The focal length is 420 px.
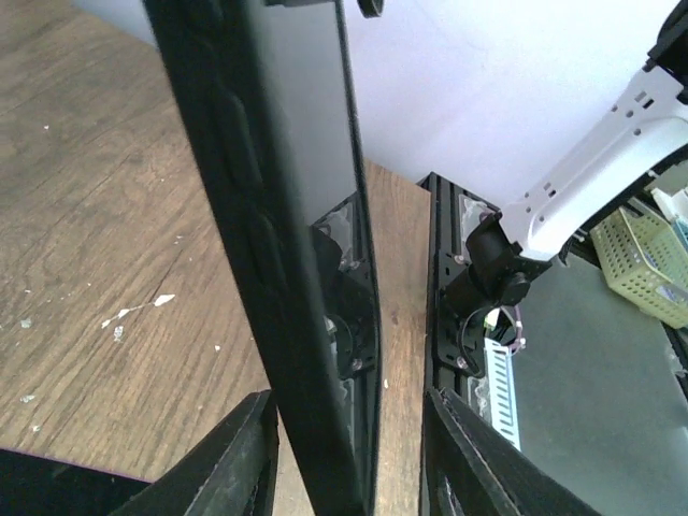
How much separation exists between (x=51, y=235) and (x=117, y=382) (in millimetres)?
160

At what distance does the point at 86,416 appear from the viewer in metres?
0.315

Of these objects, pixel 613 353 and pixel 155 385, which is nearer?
pixel 155 385

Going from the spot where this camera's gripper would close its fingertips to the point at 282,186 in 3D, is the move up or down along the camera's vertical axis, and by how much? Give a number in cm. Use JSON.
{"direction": "up", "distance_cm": 4.5}

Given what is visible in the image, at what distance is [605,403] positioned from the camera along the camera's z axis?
0.594 meters

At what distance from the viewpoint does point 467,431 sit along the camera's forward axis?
0.071m

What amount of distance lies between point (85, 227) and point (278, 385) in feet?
1.389

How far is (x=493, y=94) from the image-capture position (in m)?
0.678

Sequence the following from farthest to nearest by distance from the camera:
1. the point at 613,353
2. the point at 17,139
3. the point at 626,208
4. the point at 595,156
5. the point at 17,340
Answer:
the point at 626,208
the point at 613,353
the point at 17,139
the point at 595,156
the point at 17,340

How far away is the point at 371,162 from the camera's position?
2.374 feet

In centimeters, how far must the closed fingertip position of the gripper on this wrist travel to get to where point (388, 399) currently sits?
36.9

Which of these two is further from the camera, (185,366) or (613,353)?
(613,353)

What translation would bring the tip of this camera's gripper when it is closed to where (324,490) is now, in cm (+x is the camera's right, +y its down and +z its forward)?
(-0.6, 1.2, -1.0)

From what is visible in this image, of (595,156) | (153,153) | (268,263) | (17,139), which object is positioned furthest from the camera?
(153,153)

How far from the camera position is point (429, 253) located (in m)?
0.636

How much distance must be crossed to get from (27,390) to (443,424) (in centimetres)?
34.9

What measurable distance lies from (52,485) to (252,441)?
0.295 metres

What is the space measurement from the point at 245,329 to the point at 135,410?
0.399 feet

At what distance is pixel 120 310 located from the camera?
1.236 ft

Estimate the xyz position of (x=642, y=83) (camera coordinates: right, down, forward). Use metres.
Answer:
(0.249, -0.151, 0.353)

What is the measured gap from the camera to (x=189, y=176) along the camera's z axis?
20.25 inches

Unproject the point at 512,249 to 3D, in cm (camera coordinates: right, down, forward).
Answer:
(17.7, -1.3, 45.3)

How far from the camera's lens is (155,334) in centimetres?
37.7

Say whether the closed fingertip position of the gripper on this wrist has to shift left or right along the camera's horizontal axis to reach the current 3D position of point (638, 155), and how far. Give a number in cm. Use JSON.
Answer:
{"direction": "right", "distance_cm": 25.0}

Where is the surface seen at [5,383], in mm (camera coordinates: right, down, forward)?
(-252, 89, 306)

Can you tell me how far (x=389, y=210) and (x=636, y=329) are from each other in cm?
52.1

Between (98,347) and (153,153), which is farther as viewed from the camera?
(153,153)
